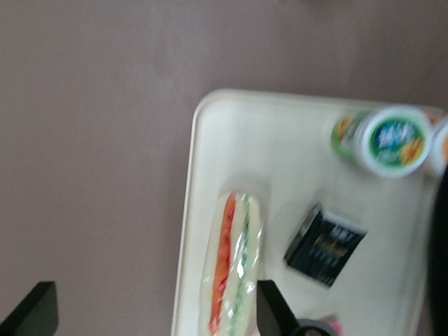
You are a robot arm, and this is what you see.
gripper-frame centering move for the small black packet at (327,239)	158 mm right, then 44 mm down
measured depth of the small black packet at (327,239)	344 mm
